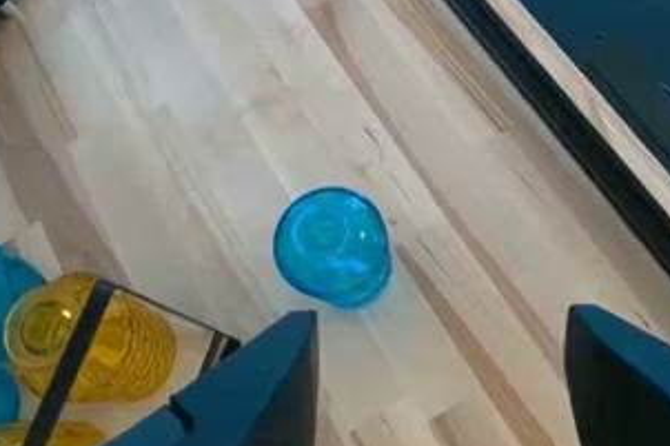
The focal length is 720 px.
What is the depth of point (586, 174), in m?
0.501
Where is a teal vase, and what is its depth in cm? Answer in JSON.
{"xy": [331, 245], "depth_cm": 42.1}
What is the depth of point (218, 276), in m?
0.527
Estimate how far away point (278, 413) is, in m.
0.077
